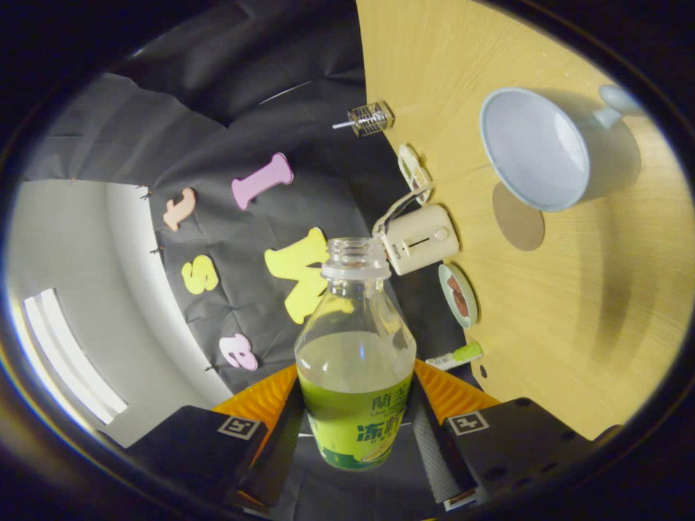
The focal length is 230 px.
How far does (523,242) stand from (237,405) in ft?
1.156

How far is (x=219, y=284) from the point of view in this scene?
0.941 meters

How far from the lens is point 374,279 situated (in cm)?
10.6

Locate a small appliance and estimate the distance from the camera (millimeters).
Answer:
[419,239], 451 millimeters

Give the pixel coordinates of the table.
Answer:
(582, 319)

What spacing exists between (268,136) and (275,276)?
656 millimetres

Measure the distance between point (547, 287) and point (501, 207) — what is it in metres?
0.146

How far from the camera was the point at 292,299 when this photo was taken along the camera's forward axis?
87.6cm

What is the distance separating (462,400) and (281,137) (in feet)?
3.241

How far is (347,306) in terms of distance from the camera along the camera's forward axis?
10.4 cm

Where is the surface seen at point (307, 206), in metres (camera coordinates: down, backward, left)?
(-0.217, -0.792, 0.142)

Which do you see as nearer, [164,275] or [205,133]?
[205,133]

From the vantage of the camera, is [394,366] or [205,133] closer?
[394,366]

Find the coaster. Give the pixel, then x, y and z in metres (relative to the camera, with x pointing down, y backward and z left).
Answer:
(518, 216), at (-0.067, -0.237, -0.220)

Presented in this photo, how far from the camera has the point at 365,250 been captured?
0.107 meters

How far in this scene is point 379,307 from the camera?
0.347 ft

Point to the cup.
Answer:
(539, 148)

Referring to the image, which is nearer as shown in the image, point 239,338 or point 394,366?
point 394,366

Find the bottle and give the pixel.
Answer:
(355, 362)

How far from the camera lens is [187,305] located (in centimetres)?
102.1

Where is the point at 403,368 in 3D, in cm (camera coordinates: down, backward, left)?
(6.0, -9.8, -2.6)

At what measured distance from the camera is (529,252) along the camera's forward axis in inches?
9.39

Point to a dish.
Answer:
(460, 295)
